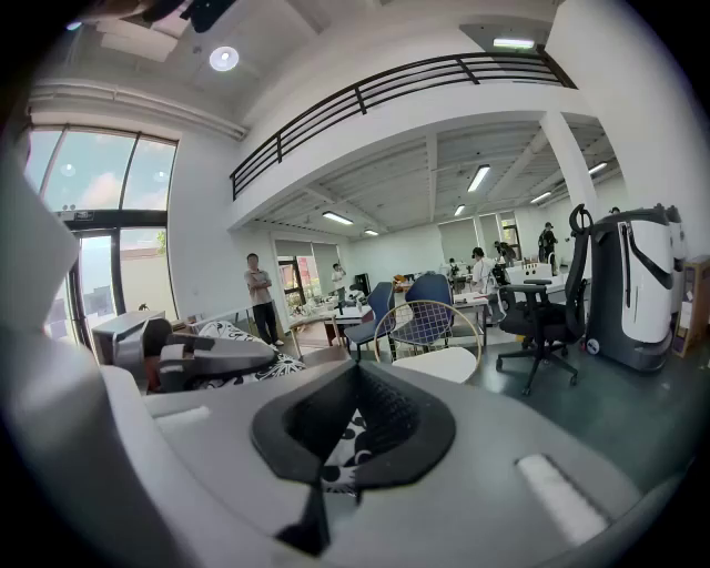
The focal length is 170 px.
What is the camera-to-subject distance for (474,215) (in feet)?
15.362

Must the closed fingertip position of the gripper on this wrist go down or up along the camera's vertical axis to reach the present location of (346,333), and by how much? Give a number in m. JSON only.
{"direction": "down", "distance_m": 0.421}

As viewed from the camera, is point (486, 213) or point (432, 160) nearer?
point (432, 160)

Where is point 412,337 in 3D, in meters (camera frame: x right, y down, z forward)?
(0.395, 0.414, 1.162)

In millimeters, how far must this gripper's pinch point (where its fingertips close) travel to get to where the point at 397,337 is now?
1204

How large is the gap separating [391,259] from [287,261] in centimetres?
337.0

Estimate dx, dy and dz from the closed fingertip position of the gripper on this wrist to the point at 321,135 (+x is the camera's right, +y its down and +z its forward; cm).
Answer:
(-45.6, -188.2, 159.3)

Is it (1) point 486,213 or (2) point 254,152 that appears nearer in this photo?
(2) point 254,152

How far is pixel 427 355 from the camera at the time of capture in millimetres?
817

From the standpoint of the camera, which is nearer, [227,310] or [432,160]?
[432,160]

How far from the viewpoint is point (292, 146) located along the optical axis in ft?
6.750

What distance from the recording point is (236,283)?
2.872 m

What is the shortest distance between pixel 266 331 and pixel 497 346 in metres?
3.045

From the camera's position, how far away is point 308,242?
509.7 centimetres

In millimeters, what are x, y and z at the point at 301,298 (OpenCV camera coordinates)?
(-1613, 505, 4616)

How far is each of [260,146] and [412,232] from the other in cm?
478.6

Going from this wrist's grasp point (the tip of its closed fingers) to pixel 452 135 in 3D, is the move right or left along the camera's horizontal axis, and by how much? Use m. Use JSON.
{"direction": "right", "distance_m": 1.267}

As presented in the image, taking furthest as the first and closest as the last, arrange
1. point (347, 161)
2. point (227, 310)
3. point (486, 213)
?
1. point (486, 213)
2. point (227, 310)
3. point (347, 161)

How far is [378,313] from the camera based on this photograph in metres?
1.567

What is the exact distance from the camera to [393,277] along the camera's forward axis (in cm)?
579.1

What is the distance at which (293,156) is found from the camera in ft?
6.257

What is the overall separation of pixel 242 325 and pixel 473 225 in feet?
22.219

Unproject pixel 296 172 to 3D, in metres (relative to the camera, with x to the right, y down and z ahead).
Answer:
(-0.807, -1.434, 1.918)

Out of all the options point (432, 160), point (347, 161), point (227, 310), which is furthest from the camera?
point (227, 310)

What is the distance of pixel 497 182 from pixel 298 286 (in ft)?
19.196

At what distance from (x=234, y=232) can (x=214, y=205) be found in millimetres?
669

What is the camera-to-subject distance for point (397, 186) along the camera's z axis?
3145mm
